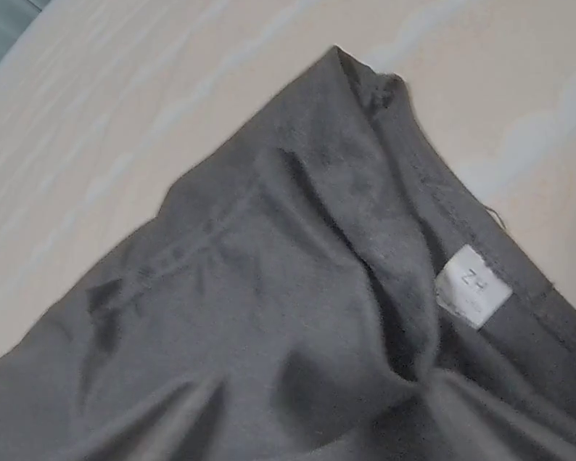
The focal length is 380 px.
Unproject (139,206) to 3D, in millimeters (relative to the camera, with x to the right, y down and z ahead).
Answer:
(-87, -13, 212)

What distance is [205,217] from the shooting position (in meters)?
0.175

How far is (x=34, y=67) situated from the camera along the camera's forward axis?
0.593 m

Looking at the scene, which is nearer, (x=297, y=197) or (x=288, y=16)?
(x=297, y=197)

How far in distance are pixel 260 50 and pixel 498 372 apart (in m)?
0.196

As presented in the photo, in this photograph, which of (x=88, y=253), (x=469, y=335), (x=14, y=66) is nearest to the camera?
(x=469, y=335)

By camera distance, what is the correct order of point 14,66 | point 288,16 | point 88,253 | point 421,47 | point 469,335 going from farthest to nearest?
point 14,66, point 88,253, point 288,16, point 421,47, point 469,335

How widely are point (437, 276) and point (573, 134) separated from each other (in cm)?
6.6

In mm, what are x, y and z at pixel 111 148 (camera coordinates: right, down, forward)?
(-132, -58, 260)

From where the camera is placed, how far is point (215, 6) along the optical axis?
0.843 ft

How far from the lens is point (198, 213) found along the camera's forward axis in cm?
17.7

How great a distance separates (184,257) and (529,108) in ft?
0.522

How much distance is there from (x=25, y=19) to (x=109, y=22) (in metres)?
1.382

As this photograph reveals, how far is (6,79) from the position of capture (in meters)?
0.776

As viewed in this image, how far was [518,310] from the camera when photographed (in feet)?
0.317

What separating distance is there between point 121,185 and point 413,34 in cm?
19.5

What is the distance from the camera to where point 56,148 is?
0.332m

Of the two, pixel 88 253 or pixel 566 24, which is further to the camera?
pixel 88 253

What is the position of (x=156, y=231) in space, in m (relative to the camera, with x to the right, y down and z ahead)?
(-0.067, 0.001, 0.188)

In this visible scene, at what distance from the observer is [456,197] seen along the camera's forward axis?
0.381ft

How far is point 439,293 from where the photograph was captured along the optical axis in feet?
0.366

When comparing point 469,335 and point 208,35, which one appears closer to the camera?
point 469,335
